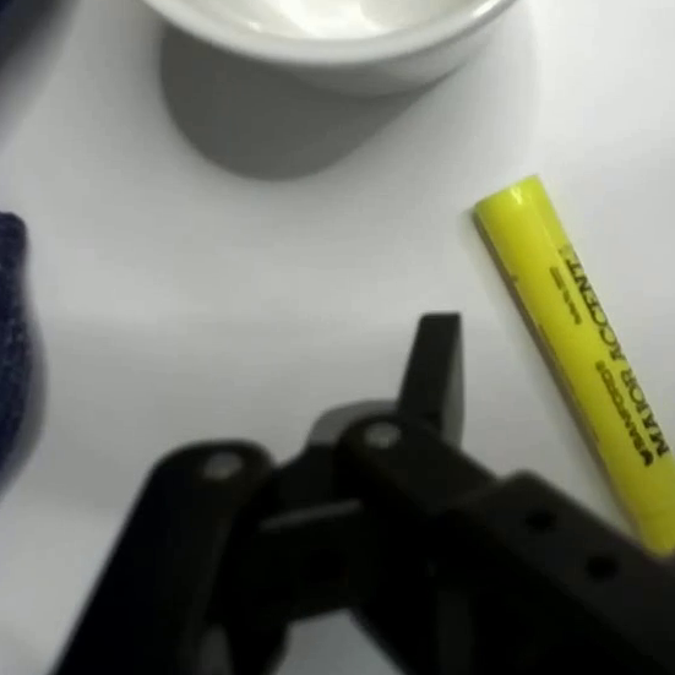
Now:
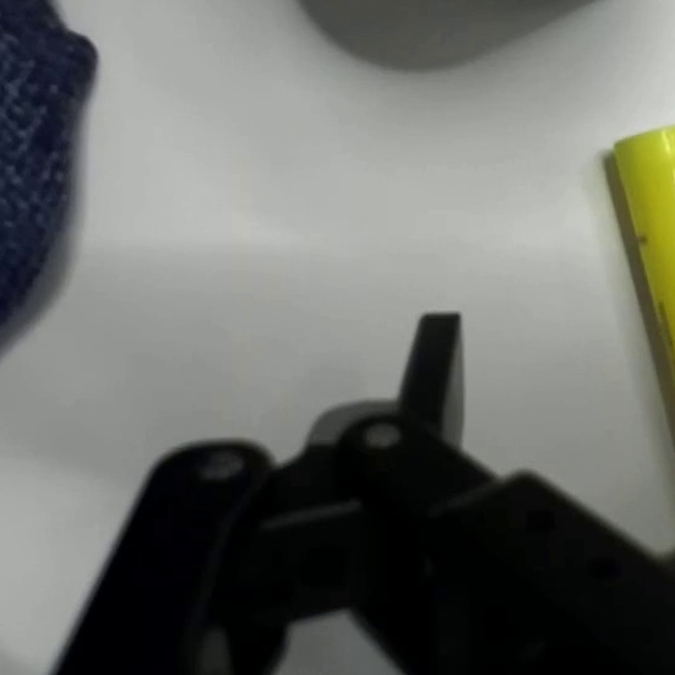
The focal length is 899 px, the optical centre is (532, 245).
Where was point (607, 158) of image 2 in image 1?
[472, 216]
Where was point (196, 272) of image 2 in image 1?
[152, 385]
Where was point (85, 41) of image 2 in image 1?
[12, 216]
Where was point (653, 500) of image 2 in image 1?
[570, 480]
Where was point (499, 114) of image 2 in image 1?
[376, 198]
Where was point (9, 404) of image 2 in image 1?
[18, 531]
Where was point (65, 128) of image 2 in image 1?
[14, 295]
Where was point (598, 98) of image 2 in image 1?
[454, 167]
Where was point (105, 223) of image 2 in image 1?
[65, 362]
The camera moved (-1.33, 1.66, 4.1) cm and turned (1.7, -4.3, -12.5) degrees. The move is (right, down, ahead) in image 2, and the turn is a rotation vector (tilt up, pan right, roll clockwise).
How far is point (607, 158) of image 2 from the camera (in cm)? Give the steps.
In image 1: (472, 216)
Lens distortion: small
Without the rotation = (472, 216) rotated by (-1.7, 4.3, 12.5) degrees = (544, 238)
Parallax in y = 238 − 158 = 80 px
Pixels from centre = 238 − 245 = -7 px
Depth = (focal length × move down − pixels from centre × move ahead) / parallax = (899 × 1.66 − (-7) × 4.1) / 80 = (1492.34 − (-28.7)) / 80 = 1521.04 / 80 = 19.0 cm
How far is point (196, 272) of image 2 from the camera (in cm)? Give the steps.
In image 1: (152, 385)
Lens distortion: small
Without the rotation = (152, 385) rotated by (-1.7, 4.3, 12.5) degrees = (204, 331)
Parallax in y = 331 − 272 = 59 px
Pixels from centre = 331 − 245 = 86 px
Depth = (focal length × move down − pixels from centre × move ahead) / parallax = (899 × 1.66 − 86 × 4.1) / 59 = (1492.34 − 352.6) / 59 = 1139.74 / 59 = 19.3 cm
